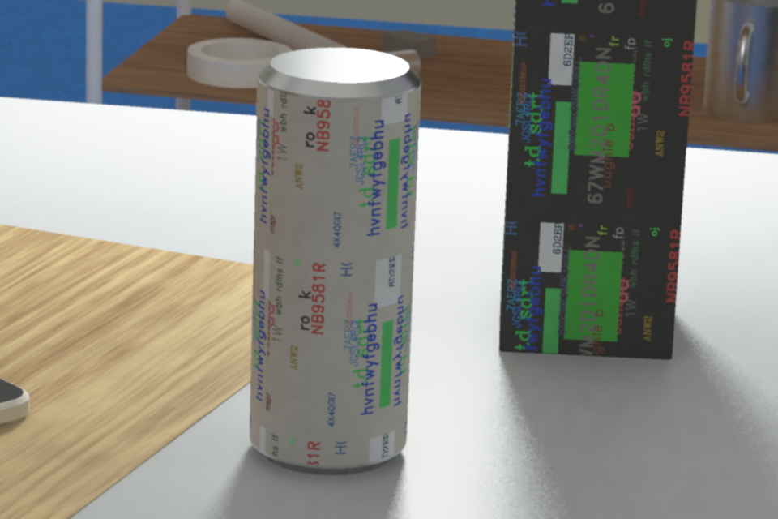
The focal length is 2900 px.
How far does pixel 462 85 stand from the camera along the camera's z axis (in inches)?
110.12

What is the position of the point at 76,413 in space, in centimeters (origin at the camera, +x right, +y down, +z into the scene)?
(-10.8, 5.3, 100.4)

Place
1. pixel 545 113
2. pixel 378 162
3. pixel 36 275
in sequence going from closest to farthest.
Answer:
pixel 378 162 → pixel 545 113 → pixel 36 275

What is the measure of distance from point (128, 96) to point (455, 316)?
3.863m

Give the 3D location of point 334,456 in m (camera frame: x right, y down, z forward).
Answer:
(-0.018, 0.065, 0.954)

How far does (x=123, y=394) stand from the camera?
1.023 metres

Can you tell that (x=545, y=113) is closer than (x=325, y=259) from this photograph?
No

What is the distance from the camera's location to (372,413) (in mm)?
954

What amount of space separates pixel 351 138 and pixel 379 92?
1.7 cm

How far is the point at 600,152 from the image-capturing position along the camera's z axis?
1055mm

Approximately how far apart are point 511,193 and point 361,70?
144 millimetres

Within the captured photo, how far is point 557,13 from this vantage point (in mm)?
1040

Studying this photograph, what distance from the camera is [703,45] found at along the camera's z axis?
544.2 cm

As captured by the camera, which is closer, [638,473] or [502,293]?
[638,473]

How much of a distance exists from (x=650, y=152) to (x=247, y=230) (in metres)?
0.223

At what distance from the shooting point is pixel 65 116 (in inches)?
54.11

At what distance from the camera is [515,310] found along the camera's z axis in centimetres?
107.5

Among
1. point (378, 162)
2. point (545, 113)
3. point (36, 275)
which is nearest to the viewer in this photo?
point (378, 162)

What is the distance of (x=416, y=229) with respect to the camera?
1.224 m

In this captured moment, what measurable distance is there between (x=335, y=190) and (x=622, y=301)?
0.184m

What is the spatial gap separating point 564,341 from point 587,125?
0.084 meters

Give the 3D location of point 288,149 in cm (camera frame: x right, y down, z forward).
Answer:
(-3.2, -3.5, 92.7)
